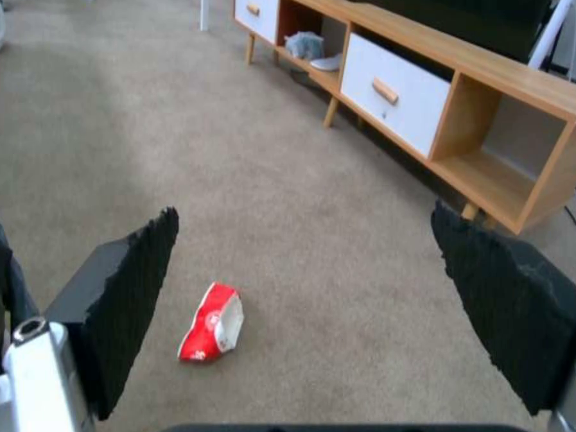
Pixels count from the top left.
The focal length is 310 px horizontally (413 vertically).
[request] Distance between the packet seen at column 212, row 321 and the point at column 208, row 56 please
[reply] It comes to 62.9 in.
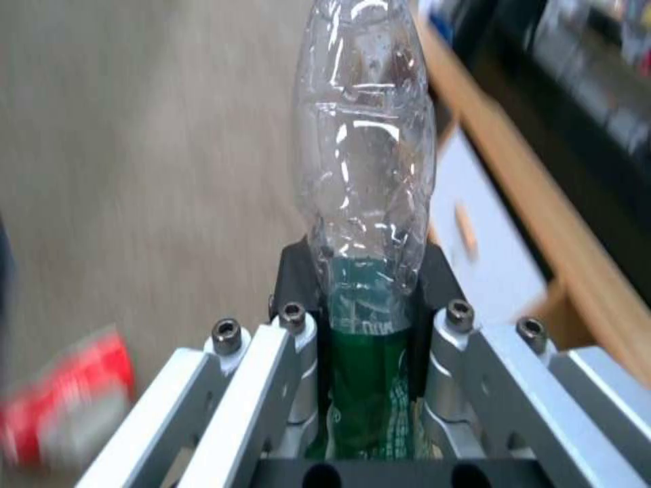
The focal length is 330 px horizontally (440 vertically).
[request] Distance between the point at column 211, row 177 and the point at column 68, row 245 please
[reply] It comes to 13.8 in.
